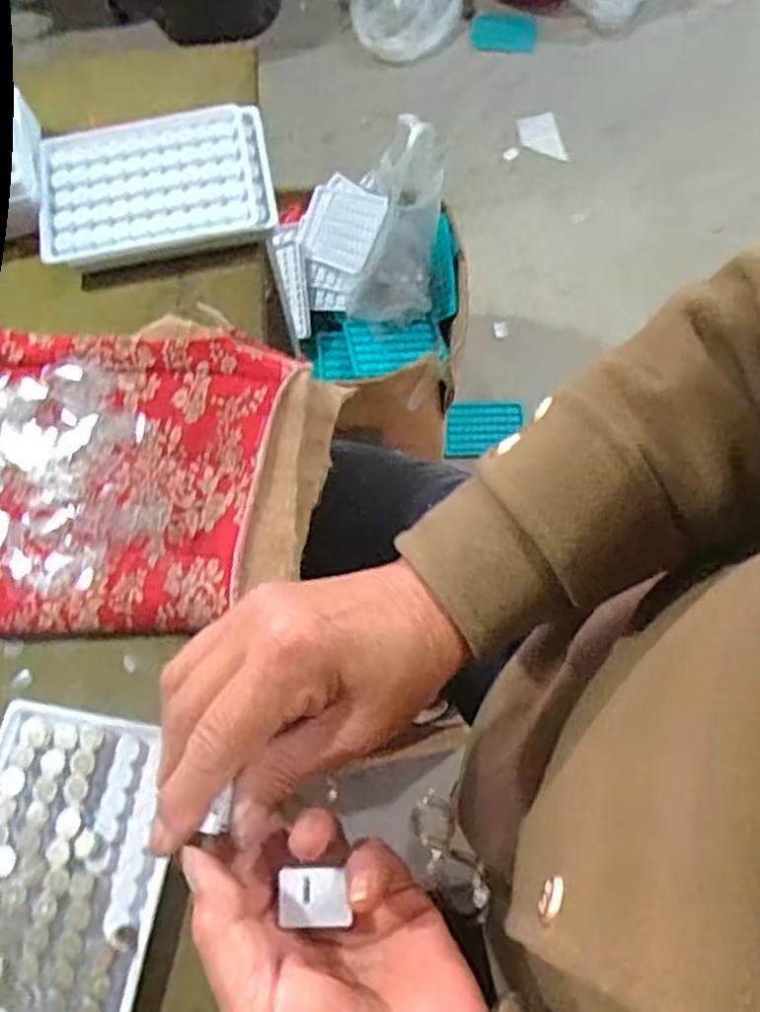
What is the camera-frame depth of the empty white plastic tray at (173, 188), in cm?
44.6
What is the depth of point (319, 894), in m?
0.26
